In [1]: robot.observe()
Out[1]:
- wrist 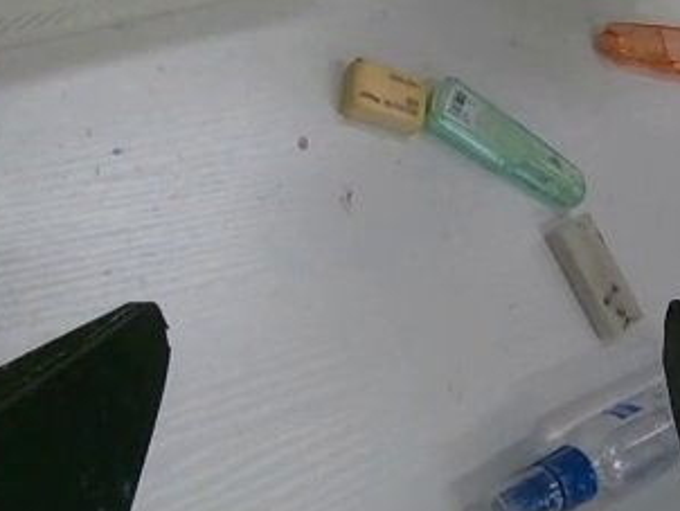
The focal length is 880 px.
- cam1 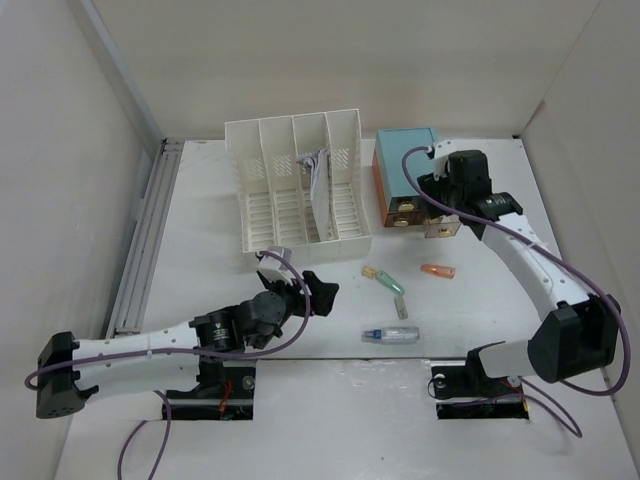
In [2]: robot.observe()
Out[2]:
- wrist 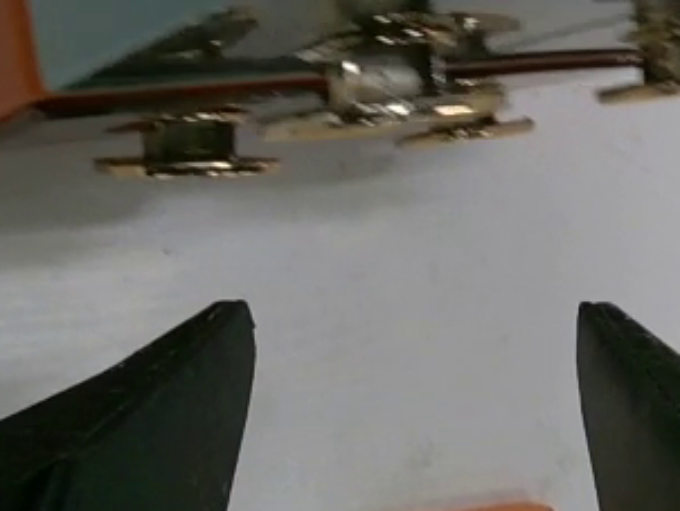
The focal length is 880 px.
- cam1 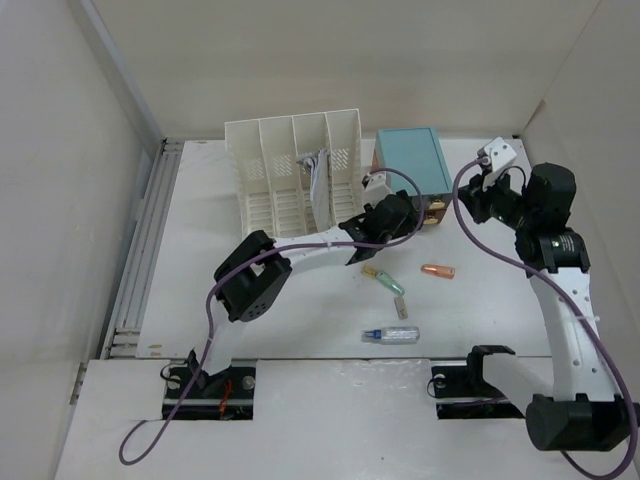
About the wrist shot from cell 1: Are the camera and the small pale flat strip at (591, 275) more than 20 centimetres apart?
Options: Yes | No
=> Yes
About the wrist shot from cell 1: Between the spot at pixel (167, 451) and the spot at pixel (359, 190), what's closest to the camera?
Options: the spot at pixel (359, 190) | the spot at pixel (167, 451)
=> the spot at pixel (167, 451)
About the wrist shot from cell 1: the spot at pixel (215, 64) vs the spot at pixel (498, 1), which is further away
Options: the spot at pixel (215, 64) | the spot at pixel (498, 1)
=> the spot at pixel (498, 1)
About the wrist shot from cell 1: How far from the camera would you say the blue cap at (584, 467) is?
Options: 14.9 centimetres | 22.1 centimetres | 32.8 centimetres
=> 32.8 centimetres
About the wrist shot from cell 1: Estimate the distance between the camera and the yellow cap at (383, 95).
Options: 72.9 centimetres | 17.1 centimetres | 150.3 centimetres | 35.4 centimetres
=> 35.4 centimetres
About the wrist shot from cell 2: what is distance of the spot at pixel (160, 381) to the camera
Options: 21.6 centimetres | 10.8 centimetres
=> 10.8 centimetres
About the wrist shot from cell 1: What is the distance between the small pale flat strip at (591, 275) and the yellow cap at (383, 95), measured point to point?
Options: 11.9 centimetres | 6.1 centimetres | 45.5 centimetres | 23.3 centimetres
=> 11.9 centimetres
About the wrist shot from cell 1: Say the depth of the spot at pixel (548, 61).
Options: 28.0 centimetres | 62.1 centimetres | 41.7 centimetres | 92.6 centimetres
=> 41.7 centimetres
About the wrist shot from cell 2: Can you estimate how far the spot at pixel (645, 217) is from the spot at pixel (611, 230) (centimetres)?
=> 2.2 centimetres
